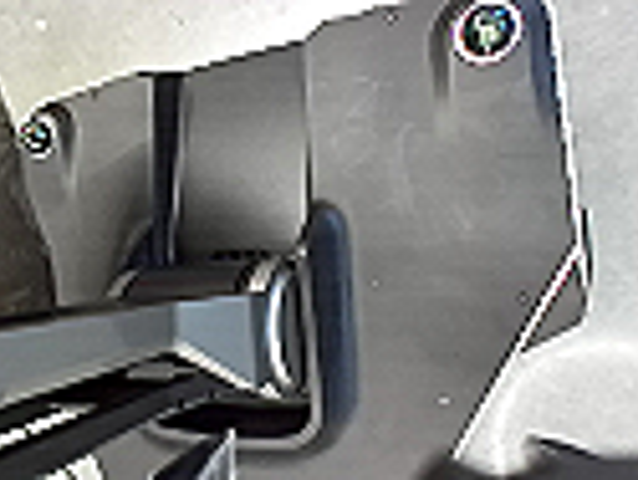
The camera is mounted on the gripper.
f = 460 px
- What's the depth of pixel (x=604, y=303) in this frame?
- 62.3 centimetres
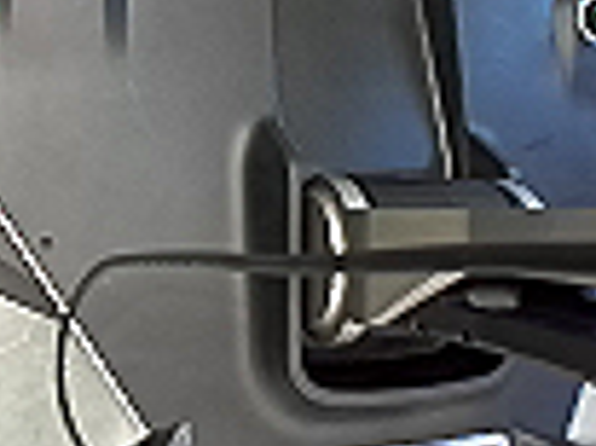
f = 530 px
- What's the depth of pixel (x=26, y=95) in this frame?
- 37.2 centimetres
